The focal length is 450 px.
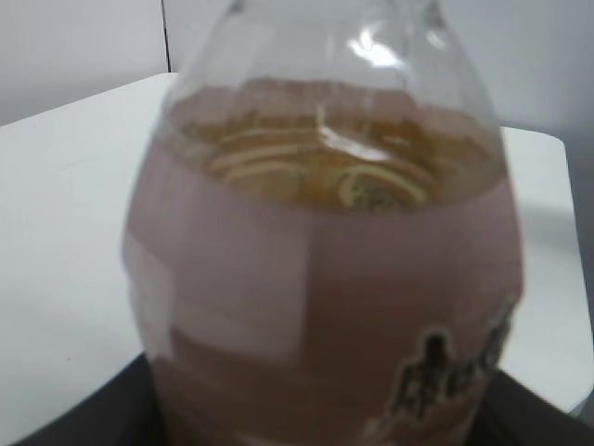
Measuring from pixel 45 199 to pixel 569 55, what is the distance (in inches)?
16.89

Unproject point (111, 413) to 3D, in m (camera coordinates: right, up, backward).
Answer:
(-0.029, -0.032, -0.072)

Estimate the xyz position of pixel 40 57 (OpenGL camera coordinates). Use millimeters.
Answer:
(-267, 157, -472)

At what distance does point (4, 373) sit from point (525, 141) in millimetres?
433

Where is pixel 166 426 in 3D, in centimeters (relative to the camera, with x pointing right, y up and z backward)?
(-2.0, -3.3, -7.1)

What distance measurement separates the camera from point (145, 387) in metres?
0.080

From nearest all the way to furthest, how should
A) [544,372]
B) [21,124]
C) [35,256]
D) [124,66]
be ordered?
[544,372], [35,256], [21,124], [124,66]

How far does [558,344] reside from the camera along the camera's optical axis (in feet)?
0.697

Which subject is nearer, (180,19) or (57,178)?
(57,178)

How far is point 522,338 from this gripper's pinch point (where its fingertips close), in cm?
14.0

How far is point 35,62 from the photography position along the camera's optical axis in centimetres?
47.0

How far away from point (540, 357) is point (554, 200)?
0.565 feet

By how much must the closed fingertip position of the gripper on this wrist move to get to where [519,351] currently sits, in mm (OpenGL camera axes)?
(96, -31, -86)

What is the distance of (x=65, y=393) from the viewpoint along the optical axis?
19.2 centimetres

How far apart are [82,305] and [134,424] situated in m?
0.186

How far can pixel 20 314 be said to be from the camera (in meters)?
0.224

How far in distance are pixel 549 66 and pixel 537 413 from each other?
0.415m

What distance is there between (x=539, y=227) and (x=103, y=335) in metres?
0.269

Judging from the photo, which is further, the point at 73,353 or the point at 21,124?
the point at 21,124

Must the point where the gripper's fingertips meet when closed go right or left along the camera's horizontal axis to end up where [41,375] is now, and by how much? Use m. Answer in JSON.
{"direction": "left", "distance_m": 0.114}

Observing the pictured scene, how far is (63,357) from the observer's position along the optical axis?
0.681ft

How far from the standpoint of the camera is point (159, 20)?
1.789 ft

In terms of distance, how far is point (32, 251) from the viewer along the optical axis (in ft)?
0.863

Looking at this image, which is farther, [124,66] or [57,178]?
[124,66]

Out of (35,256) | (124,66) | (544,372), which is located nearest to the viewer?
(544,372)

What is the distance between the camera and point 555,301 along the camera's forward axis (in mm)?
239

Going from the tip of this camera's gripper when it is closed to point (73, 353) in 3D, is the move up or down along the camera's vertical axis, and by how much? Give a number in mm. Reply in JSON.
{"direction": "down", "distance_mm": 33}
